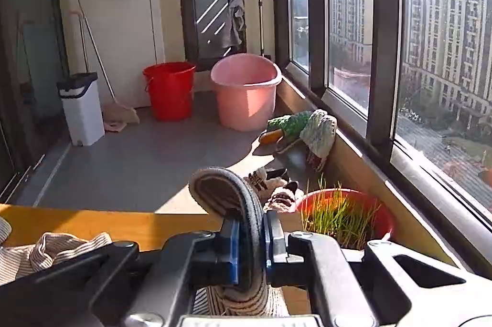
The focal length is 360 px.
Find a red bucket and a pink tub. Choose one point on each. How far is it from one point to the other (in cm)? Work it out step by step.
Red bucket: at (169, 80), depth: about 211.4 cm
Pink tub: at (233, 72), depth: about 224.0 cm
Difference across the image: about 38.9 cm
Depth difference = 224.0 - 211.4 = 12.6 cm
Distance = sqrt(difference across the image^2 + depth difference^2) = sqrt(38.9^2 + 12.6^2) = 40.9 cm
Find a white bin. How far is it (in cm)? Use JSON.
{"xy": [79, 93], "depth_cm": 182.2}
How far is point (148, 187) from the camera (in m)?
1.58
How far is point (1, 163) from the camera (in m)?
1.76
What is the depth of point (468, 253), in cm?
73.0
